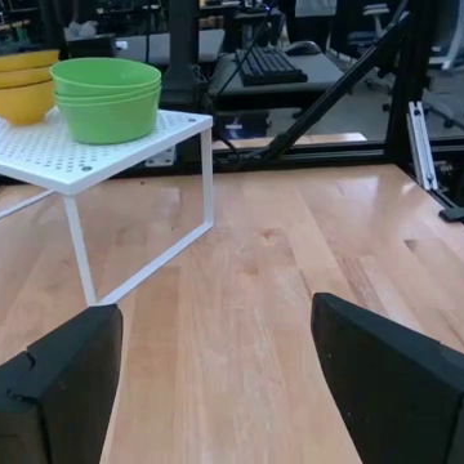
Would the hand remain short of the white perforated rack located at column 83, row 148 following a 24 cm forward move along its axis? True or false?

true

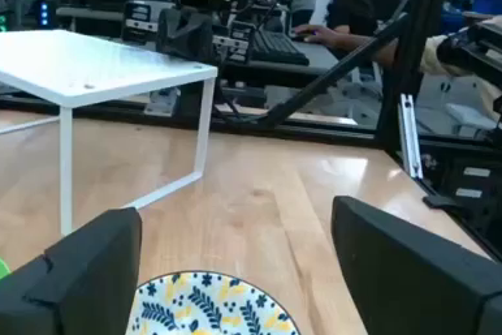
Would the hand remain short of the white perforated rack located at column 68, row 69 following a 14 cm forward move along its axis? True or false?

true

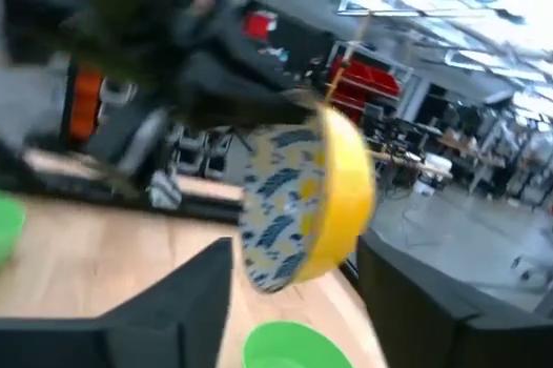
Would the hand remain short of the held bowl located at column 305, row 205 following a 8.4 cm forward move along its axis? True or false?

true

